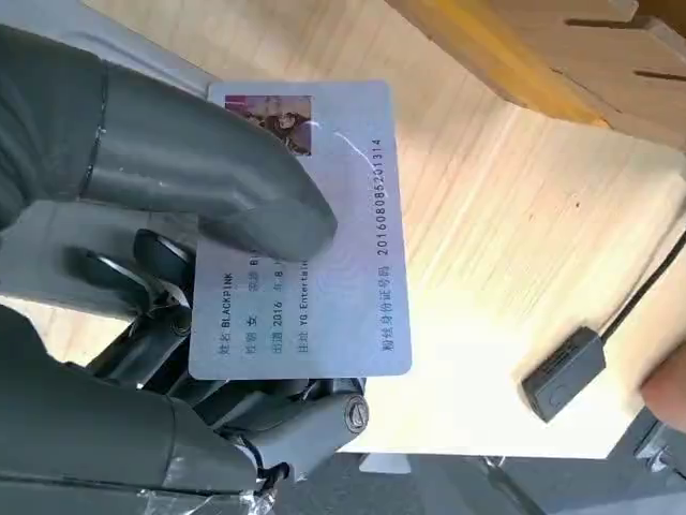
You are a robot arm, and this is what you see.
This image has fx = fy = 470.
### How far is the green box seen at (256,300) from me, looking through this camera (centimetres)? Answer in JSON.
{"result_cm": null}

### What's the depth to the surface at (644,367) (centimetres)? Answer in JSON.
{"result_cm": 47.6}

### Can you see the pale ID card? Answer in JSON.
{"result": true}

